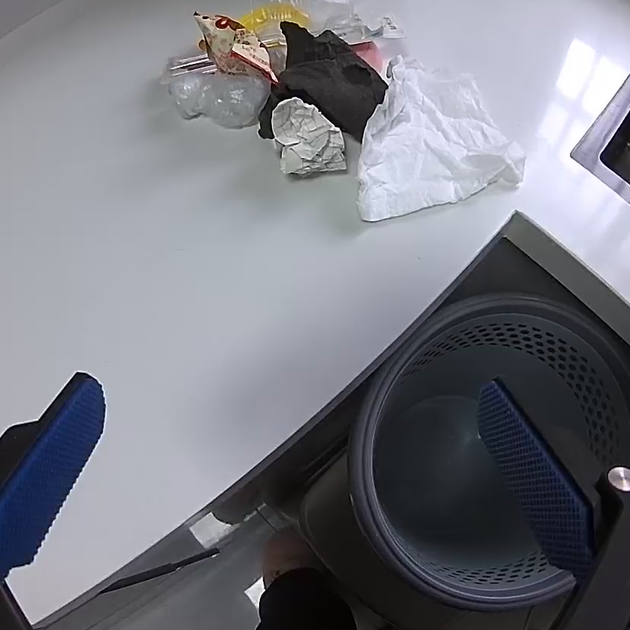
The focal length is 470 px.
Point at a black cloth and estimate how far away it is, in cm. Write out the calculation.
Location: (327, 75)
Edge pixels: (279, 80), (379, 103)
Apparent span = √((379 − 279)² + (103 − 80)²) = 103 px
Actual span ≈ 8.2 cm
Distance = focal length × actual span / apparent span = 470 × 8.2 / 103 = 37.4 cm
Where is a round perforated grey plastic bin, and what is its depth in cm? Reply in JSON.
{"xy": [437, 511], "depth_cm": 47.8}
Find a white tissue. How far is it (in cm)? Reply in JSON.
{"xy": [433, 147], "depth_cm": 36.2}
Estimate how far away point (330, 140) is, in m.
0.336
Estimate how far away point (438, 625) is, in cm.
41.9
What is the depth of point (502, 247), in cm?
37.1
